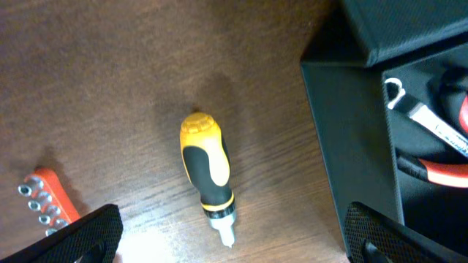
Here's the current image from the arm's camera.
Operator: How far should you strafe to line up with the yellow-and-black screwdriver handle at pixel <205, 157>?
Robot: 0.017 m left
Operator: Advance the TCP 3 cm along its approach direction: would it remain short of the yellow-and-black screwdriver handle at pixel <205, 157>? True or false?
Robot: true
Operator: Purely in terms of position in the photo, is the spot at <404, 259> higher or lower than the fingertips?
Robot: lower
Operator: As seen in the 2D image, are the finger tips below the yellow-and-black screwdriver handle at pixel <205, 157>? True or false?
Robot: true
